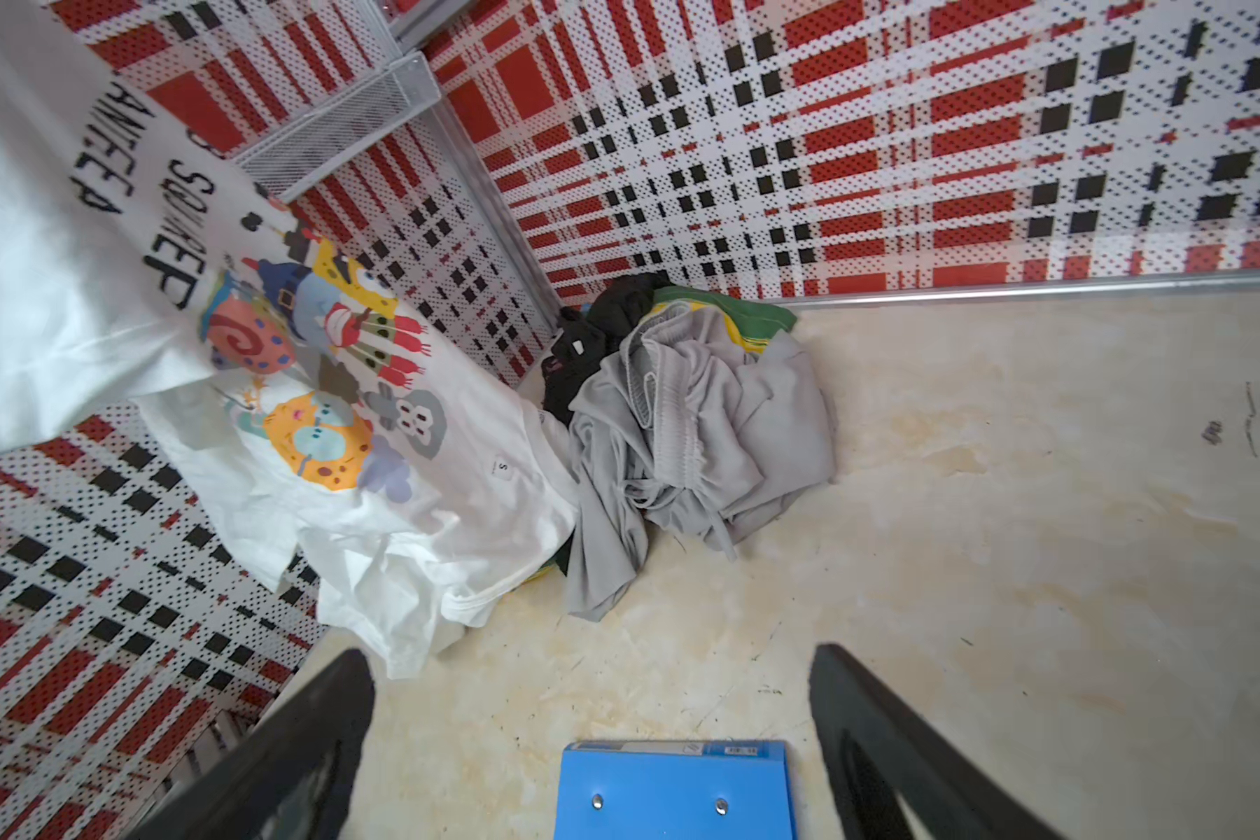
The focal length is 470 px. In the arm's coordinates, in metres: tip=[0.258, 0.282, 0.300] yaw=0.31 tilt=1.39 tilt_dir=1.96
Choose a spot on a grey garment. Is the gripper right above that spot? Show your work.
Grey garment: at (697, 430)
Spot straight below the gripper: below the picture
Offset right in the picture ≈ 0.013 m
Offset up in the picture ≈ 0.270 m
Picture right, in the arm's axes = (cos(yaw), sin(yaw)) = (cos(0.31), sin(0.31)) = (0.952, 0.305)
Picture up, in the arm's axes = (-sin(yaw), cos(yaw)) = (-0.305, 0.952)
Move = offset right * picture right + offset up * picture up = 0.013 * (0.952, 0.305) + 0.270 * (-0.305, 0.952) = (-0.070, 0.261) m
Target = tip + move = (0.258, 0.282) + (-0.070, 0.261) = (0.188, 0.543) m
Length of the move = sqrt((-0.070)^2 + 0.261^2) = 0.270 m
Lined up (within 0.02 m)? 0.270 >= 0.02, so no
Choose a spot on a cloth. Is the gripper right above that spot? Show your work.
Cloth: at (343, 439)
Spot straight below the gripper: below the picture
Offset right in the picture ≈ -0.186 m
Offset up in the picture ≈ 0.186 m
Picture right, in the arm's axes = (cos(yaw), sin(yaw)) = (cos(0.31), sin(0.31)) = (0.952, 0.305)
Picture up, in the arm's axes = (-sin(yaw), cos(yaw)) = (-0.305, 0.952)
Move = offset right * picture right + offset up * picture up = -0.186 * (0.952, 0.305) + 0.186 * (-0.305, 0.952) = (-0.234, 0.120) m
Target = tip + move = (0.258, 0.282) + (-0.234, 0.120) = (0.024, 0.402) m
Length of the move = sqrt((-0.234)^2 + 0.120^2) = 0.263 m
Lined up (within 0.02 m)? 0.263 >= 0.02, so no
